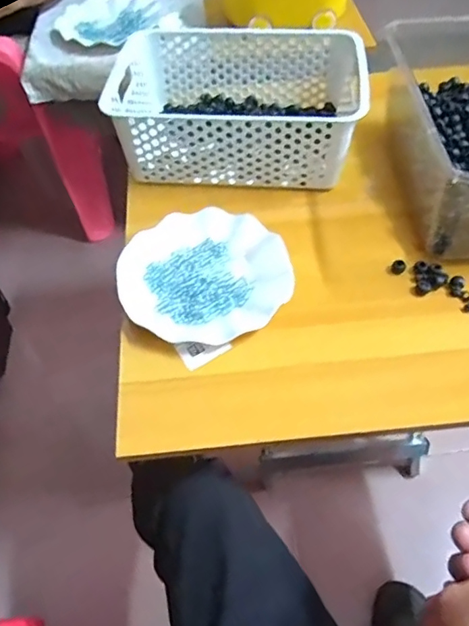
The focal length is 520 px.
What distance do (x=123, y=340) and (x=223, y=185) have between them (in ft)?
0.822

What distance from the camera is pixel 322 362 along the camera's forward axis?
20.26 inches

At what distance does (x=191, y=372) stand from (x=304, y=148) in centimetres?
29.3

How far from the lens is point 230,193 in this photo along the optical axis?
66.2 cm

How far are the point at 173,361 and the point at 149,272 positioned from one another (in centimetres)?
11.1

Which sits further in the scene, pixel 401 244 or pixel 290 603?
pixel 401 244

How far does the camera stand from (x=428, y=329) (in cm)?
53.8

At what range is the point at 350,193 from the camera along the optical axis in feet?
2.125

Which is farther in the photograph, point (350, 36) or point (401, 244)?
point (350, 36)

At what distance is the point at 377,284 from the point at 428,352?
0.325 ft

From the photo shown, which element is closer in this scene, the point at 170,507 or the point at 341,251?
the point at 170,507

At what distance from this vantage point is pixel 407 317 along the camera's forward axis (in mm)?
549

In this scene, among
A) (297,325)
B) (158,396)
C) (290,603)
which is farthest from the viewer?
(297,325)

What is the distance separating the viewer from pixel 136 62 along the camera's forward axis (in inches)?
28.10

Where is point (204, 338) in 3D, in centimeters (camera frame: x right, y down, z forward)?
(-2.9, 2.6, 51.3)

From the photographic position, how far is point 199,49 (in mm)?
712

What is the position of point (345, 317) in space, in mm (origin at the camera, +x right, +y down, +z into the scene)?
(119, 5, 562)

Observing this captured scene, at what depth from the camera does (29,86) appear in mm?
866

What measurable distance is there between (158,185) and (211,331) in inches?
9.90

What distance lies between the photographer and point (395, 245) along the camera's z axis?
1.976 feet

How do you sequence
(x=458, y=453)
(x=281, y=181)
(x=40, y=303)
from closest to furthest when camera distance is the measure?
1. (x=281, y=181)
2. (x=458, y=453)
3. (x=40, y=303)

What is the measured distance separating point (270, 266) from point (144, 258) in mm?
142

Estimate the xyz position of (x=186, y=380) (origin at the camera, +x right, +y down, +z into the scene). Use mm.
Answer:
(-47, 66, 511)
